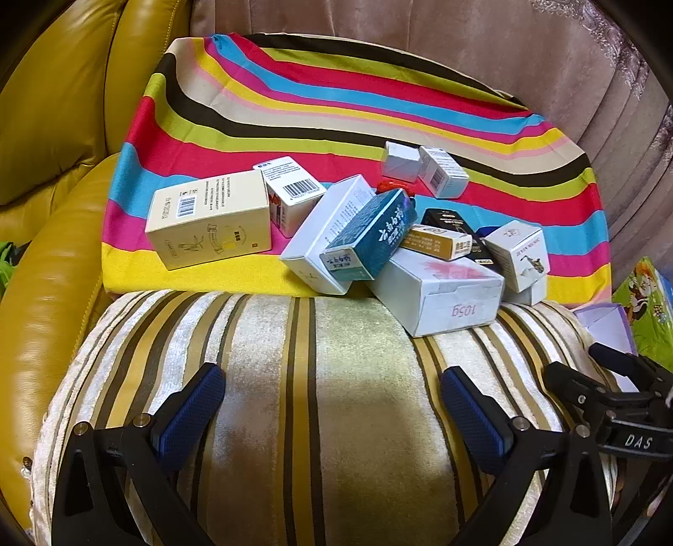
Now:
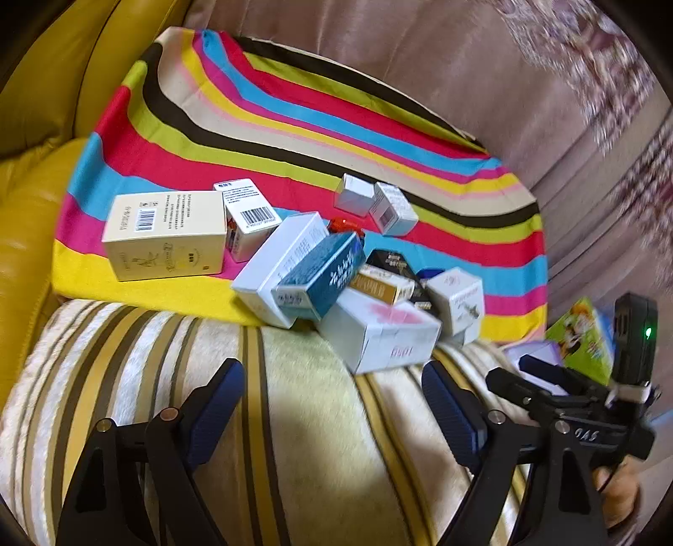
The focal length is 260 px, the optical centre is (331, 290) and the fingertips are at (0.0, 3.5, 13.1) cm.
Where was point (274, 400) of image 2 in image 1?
[322, 367]
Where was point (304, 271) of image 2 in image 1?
[351, 231]
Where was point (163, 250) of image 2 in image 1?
[207, 231]
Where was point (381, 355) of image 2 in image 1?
[441, 314]
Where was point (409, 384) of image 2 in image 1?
[474, 347]
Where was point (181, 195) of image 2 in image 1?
[219, 179]
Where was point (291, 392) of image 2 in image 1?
[342, 358]
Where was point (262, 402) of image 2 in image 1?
[309, 371]
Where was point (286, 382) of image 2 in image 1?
[337, 348]
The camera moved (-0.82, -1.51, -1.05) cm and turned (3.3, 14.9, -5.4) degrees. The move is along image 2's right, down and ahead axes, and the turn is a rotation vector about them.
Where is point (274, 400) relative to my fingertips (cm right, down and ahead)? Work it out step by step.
Same point in image 1: (322, 367)
Lens distortion: too large to triangulate
Estimated depth ≈ 11.8 cm
Right of the camera ≈ -2.8 cm
Down from the camera ≈ 5.4 cm
Offset = (right, down, depth) − fingertips = (-2.8, 5.4, 11.8) − (0.0, 3.5, 13.1) = (-2.8, 1.9, -1.3) cm
Between the fingers? maybe
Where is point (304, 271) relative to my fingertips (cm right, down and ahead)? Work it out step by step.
Same point in image 1: (351, 231)
Lens distortion: small
Corrected for the turn = (351, 231) rotated by (-3.3, -14.9, 5.4) degrees = (288, 245)
Shift in y = 245 − 271 = -26 px
Pixels from centre = 245 − 290 = -45 px
Depth = (focal length × move down − pixels from centre × move ahead) / shift = (260 × (-1.51) − (-45) × (-1.05)) / (-26) = (-392.6 − 47.25) / (-26) = -439.85 / (-26) = 16.9 cm
Right of the camera = (x − centre x) × depth / focal length = (304 − 331) × 16.9 / 260 = -1.8 cm
Down from the camera = (y − centre y) × depth / focal length = (271 − 290) × 16.9 / 260 = -1.2 cm
Offset = (right, down, depth) − fingertips = (-1.8, -1.2, 16.9) − (0.0, 3.5, 13.1) = (-1.8, -4.7, 3.8) cm
Between the fingers? no
